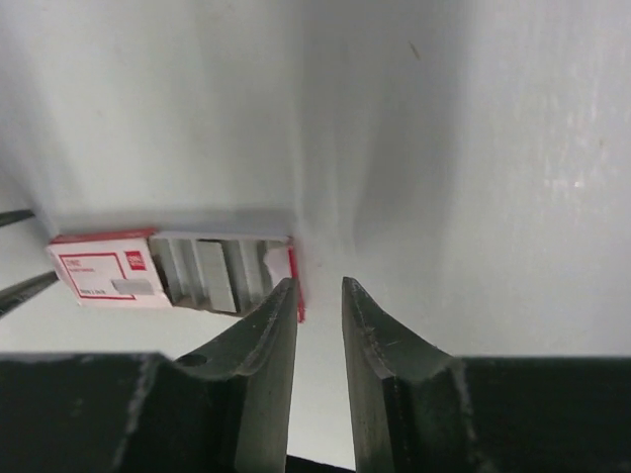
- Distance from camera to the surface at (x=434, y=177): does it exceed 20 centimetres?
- nope
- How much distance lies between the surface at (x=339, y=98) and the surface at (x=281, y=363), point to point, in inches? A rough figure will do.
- Straight line: 3 inches.
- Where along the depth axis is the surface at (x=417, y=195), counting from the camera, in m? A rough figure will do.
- Somewhere near 0.13 metres.
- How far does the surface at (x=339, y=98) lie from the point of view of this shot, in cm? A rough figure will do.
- About 13 centimetres from the camera.
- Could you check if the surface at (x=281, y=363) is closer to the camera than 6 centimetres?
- nope
